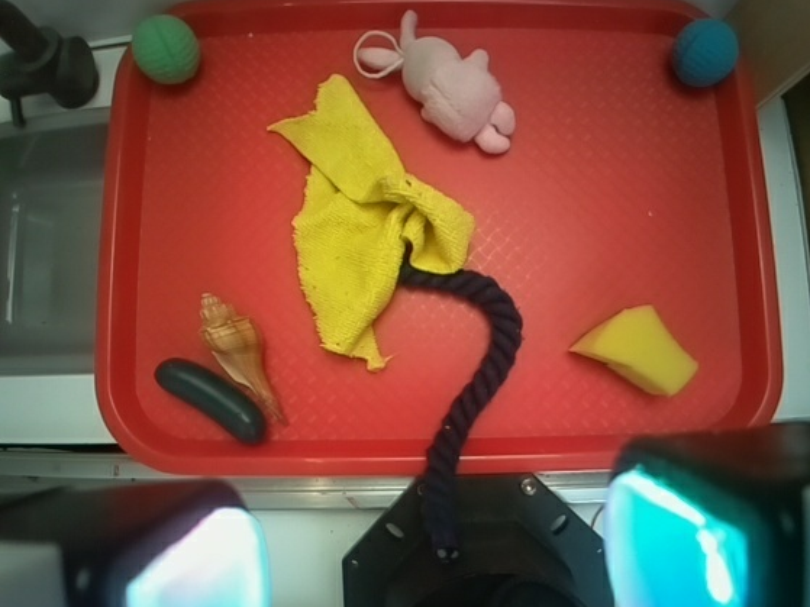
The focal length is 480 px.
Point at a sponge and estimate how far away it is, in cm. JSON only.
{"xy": [638, 349], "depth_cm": 27.0}
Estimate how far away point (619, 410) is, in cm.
28.4
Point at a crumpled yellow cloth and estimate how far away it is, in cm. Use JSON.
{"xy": [355, 225], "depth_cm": 26.9}
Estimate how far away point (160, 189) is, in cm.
28.6
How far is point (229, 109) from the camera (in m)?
0.29
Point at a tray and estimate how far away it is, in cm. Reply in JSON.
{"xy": [623, 203], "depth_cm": 29.1}
